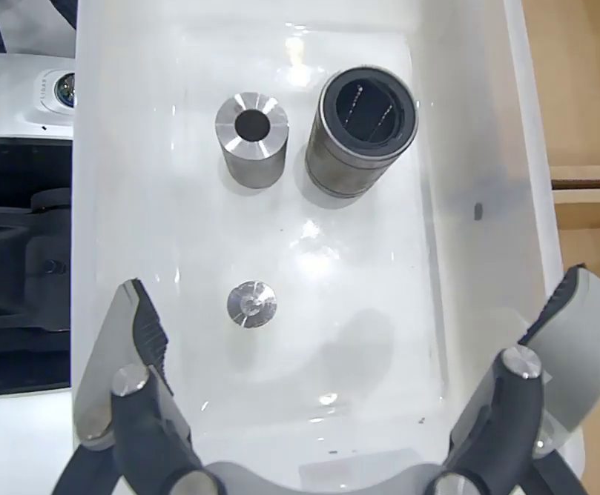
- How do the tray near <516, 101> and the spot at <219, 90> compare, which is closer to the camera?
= tray near <516, 101>
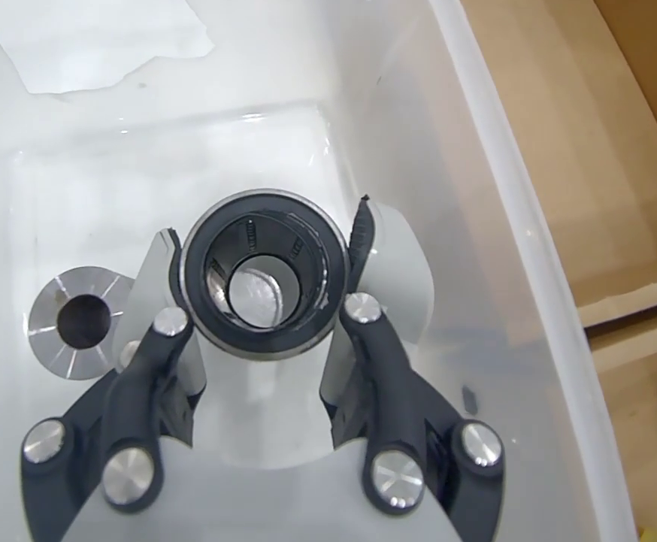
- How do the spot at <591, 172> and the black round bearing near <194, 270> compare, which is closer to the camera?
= black round bearing near <194, 270>
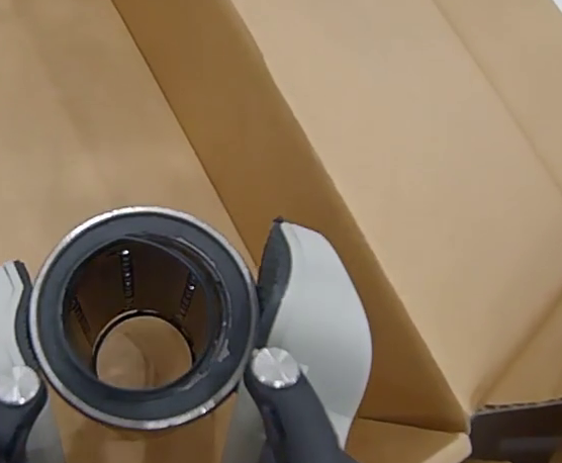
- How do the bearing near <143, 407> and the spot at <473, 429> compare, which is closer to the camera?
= bearing near <143, 407>
